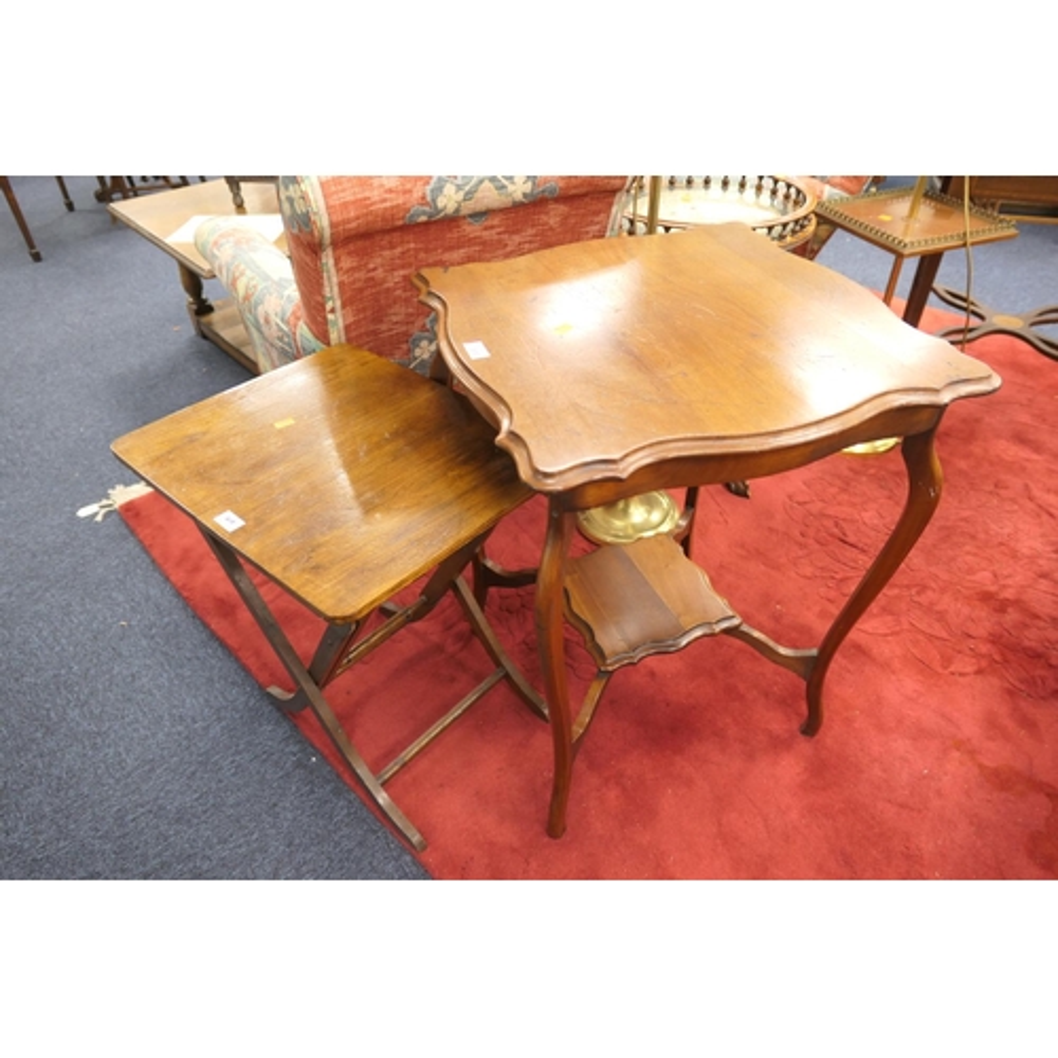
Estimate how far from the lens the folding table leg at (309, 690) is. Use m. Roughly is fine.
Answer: 1.4
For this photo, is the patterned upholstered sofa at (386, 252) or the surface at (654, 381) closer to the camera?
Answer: surface at (654, 381)
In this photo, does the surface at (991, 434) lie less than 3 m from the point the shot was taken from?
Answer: Yes.
